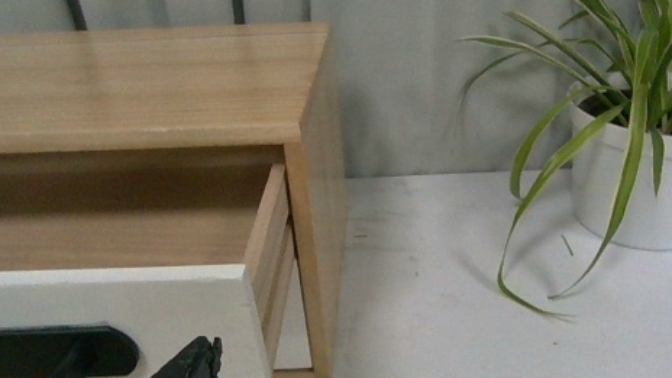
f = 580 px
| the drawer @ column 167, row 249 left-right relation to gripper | Left |
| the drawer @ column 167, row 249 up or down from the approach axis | Down |
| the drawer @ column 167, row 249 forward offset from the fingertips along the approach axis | 21.9cm |
